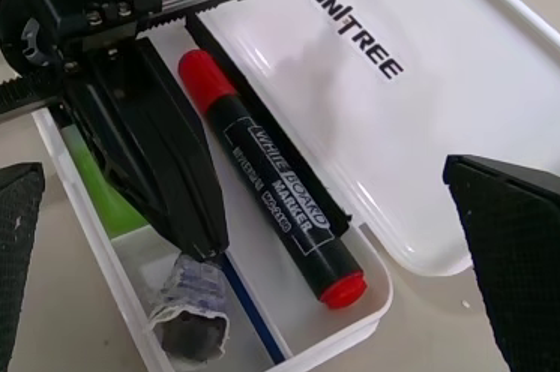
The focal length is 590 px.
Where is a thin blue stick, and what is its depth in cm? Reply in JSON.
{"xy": [245, 302], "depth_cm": 20.4}
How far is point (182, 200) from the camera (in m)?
0.170
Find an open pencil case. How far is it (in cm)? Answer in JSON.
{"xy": [434, 72], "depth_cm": 20.9}
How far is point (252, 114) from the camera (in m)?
0.241
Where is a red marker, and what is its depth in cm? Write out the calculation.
Position in the image: (270, 182)
Edges: (192, 51), (352, 305)
Span in the image = √((352 − 192)² + (305 − 51)²) = 300 px
Physical span ≈ 12.4 cm
Distance from the camera = focal length × physical span / span in the image = 590 × 12.4 / 300 = 24.4 cm
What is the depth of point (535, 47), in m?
0.187
